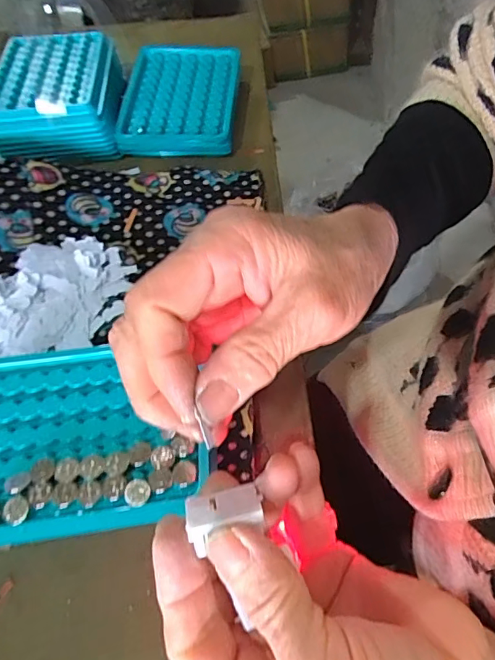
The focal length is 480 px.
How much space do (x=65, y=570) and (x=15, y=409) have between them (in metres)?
0.087

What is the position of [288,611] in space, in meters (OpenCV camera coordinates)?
(0.014, 0.089, 0.155)

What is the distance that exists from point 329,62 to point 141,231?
162.8 centimetres

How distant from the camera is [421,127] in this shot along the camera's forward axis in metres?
0.290

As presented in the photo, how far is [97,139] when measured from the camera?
0.415 metres

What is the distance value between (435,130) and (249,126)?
200mm

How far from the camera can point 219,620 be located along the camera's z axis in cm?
17.9

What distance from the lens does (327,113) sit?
5.389 feet

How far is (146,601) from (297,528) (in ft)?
0.301

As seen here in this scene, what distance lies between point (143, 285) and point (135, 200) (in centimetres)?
23.2

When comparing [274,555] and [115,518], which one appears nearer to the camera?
[274,555]

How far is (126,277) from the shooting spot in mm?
349

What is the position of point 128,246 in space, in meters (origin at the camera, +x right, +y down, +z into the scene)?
(-0.083, -0.062, 0.364)

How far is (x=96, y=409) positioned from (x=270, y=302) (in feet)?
0.447

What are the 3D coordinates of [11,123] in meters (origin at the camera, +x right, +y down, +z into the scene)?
(-0.180, -0.163, 0.402)

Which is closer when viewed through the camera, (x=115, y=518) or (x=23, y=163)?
(x=115, y=518)

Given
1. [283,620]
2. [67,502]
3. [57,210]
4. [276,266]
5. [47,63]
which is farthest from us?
[47,63]

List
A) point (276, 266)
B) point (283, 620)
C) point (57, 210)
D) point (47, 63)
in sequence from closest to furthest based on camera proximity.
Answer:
1. point (283, 620)
2. point (276, 266)
3. point (57, 210)
4. point (47, 63)

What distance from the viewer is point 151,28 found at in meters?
1.573

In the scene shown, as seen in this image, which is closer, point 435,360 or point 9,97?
point 435,360

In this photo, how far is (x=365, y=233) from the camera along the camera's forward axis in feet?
0.663

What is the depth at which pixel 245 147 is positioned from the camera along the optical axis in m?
0.423

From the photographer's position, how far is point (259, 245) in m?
0.174
